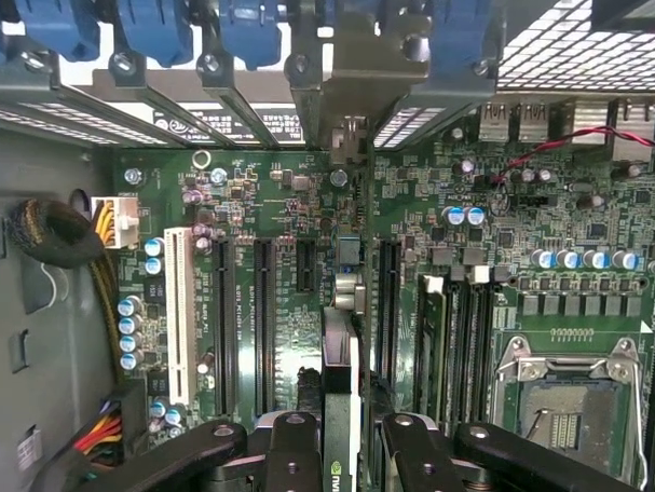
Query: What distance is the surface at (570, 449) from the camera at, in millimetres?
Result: 221 millimetres
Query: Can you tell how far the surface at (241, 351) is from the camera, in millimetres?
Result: 215 millimetres
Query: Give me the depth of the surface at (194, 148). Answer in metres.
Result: 0.207 metres
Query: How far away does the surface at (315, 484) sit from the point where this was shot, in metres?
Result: 0.078 metres
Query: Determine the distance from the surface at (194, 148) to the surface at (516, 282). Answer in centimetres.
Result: 17.3 centimetres
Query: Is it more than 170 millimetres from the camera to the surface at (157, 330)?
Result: Yes
